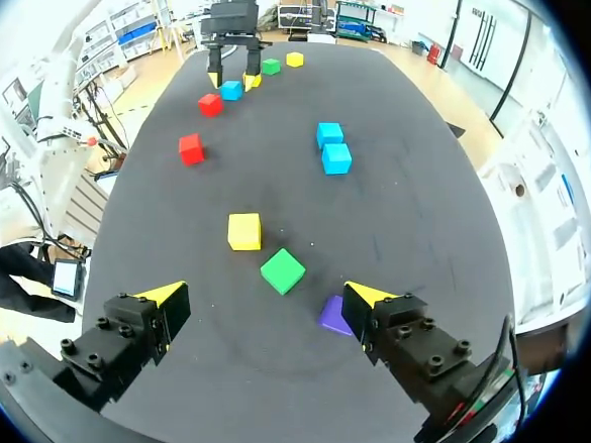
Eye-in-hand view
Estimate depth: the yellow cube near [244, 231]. The depth is 204mm.
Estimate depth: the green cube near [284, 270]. The depth is 190mm.
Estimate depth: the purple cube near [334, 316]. The depth is 173mm.
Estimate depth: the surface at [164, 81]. The depth is 1823mm.
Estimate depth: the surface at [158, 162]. The depth is 277mm.
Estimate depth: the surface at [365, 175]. The depth is 282mm.
